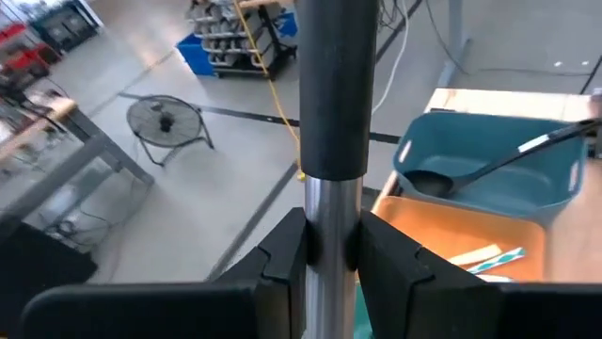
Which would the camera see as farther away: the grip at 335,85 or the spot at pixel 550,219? Comparing how far the grip at 335,85 and the spot at pixel 550,219 are from the camera, the farther is the spot at pixel 550,219.
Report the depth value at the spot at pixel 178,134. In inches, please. Seen from the camera, the spot at pixel 178,134 lies at a depth of 100.8 inches.
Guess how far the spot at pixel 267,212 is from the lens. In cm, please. The spot at pixel 267,212 is at a depth of 190.4 centimetres.
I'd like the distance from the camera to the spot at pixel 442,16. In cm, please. Seen from the camera, the spot at pixel 442,16 lies at a depth of 280.7 centimetres.
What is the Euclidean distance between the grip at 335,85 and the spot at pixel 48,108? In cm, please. The direct distance between the grip at 335,85 and the spot at pixel 48,108 works out to 258.6 centimetres.
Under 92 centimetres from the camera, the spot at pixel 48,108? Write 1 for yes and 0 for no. 0
